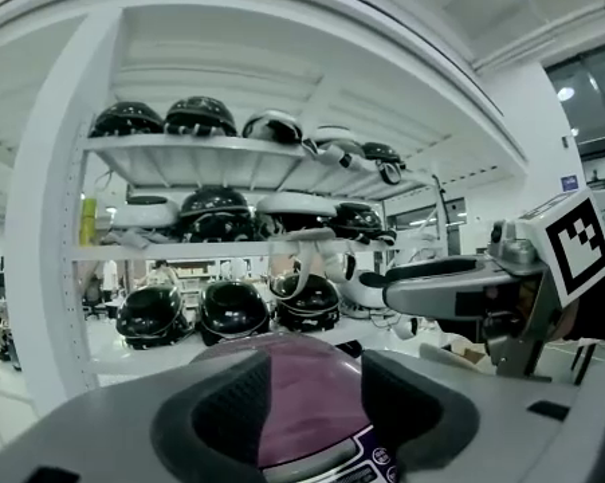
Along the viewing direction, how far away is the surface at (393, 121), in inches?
80.7 inches
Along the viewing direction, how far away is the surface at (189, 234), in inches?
27.4 inches
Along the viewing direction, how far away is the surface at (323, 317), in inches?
35.3 inches
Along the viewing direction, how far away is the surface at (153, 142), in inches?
25.0 inches
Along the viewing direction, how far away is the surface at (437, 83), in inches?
48.9 inches
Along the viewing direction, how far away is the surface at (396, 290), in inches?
5.7 inches
